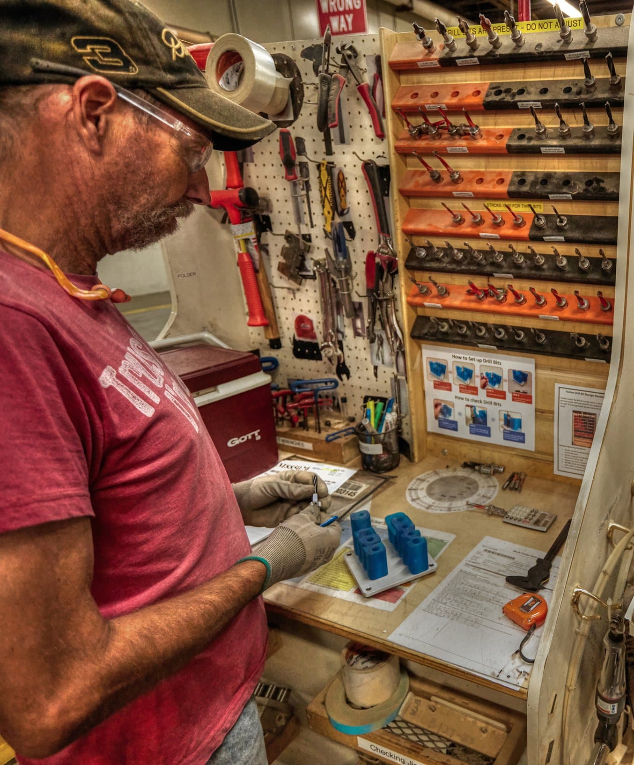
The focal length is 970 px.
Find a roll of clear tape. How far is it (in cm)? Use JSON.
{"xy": [246, 75], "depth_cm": 179.5}
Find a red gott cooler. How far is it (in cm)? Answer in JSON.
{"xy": [231, 405], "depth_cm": 194.4}
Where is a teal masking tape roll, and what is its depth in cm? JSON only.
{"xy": [362, 716], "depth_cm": 171.2}
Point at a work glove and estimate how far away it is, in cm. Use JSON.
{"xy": [277, 496], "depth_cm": 163.3}
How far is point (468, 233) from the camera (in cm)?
177.2
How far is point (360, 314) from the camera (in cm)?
202.0
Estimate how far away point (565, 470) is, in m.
1.857
